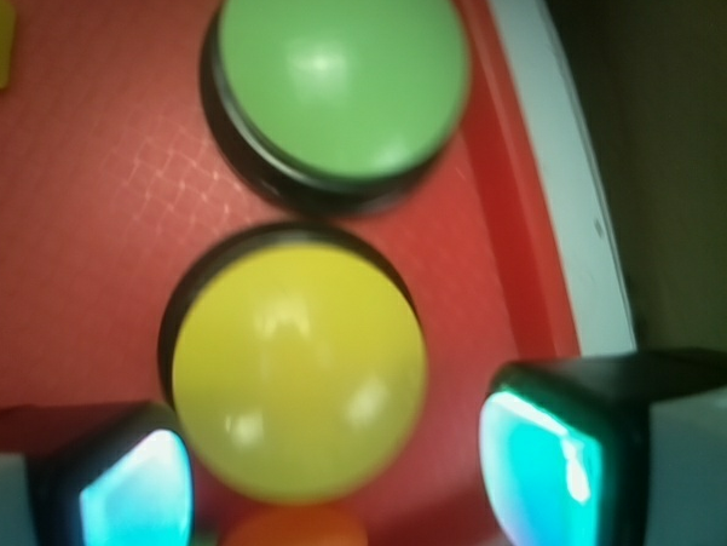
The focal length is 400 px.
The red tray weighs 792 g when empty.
Prompt: Give the depth of the point at column 215, row 385 relative to the camera. I need it in cm.
Response: Roughly 10.1 cm.

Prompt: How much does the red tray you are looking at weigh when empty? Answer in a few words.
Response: 792 g

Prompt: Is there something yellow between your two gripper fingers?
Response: Yes, there is a yellow domed object between them.

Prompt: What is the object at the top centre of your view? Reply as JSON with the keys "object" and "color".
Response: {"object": "round domed button", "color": "green"}

Prompt: Any idea how far the green button at column 341, row 84 is from the point at column 692, row 297? I need it in cm.
Response: It comes to 16.5 cm.

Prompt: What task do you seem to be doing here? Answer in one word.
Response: Grasping

